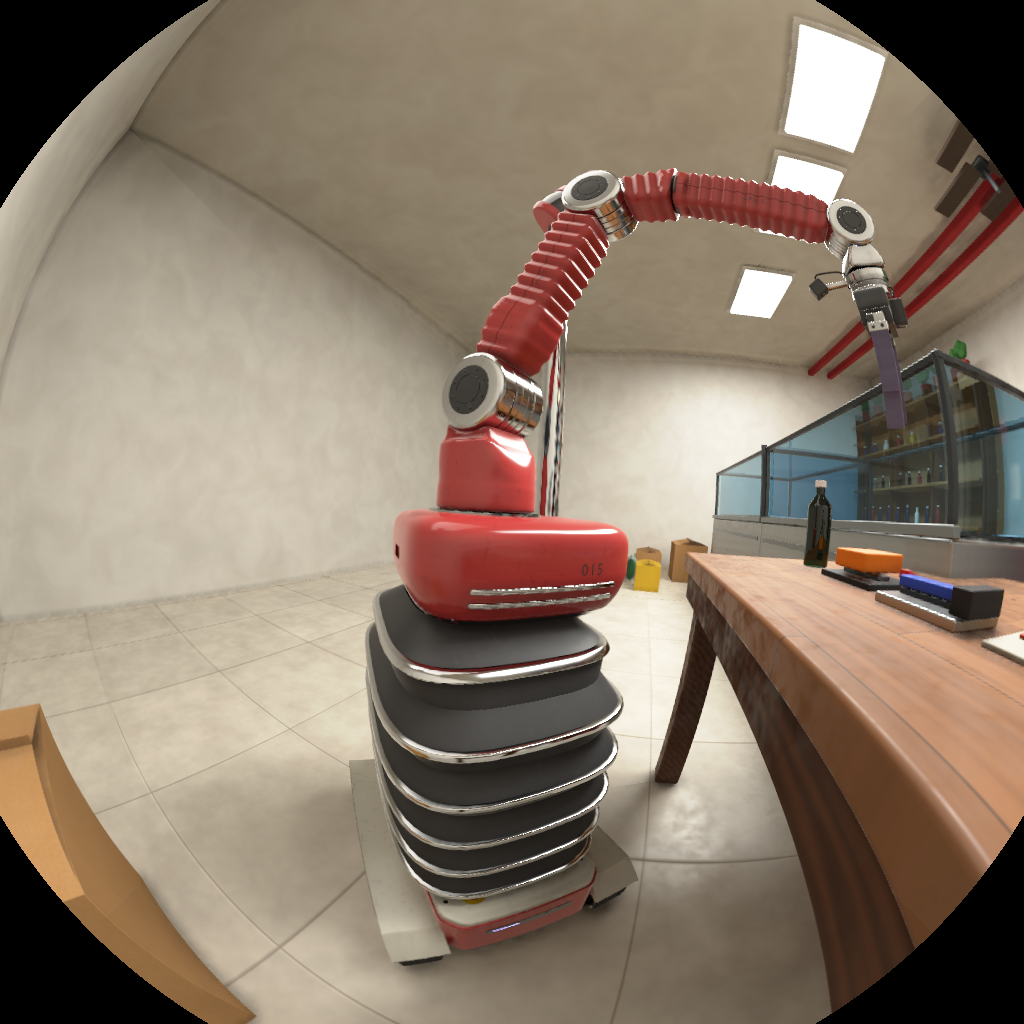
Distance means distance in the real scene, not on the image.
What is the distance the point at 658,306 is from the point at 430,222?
9.372 ft

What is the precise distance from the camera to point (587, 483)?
216.65 inches

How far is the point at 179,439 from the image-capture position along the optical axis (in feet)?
5.796

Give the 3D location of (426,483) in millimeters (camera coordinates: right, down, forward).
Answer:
(-1228, -409, 5046)

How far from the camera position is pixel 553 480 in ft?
2.210

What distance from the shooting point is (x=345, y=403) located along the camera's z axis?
340.8 centimetres

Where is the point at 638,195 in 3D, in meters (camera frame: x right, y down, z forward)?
(0.192, -0.480, 0.370)

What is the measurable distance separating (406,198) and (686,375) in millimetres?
4627

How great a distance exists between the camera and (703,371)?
4831 millimetres

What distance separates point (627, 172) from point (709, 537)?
15.674 feet

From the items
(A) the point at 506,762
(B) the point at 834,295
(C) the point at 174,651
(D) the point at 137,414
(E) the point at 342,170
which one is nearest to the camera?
(A) the point at 506,762

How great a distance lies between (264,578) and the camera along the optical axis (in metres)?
2.609

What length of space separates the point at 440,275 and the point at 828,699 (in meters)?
4.511

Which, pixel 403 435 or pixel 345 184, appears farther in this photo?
pixel 403 435

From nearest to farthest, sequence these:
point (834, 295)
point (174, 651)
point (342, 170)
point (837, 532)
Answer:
point (837, 532), point (174, 651), point (342, 170), point (834, 295)

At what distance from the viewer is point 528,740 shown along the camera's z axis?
35.2 cm

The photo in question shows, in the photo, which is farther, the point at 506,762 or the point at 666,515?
the point at 666,515

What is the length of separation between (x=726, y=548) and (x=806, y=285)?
307.8 centimetres

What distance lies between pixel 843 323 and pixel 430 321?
18.879 ft

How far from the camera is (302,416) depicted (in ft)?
9.504

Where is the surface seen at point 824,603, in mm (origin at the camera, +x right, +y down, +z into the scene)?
(427, 125, 348)

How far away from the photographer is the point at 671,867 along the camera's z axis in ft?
1.649

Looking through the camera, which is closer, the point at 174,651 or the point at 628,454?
the point at 174,651
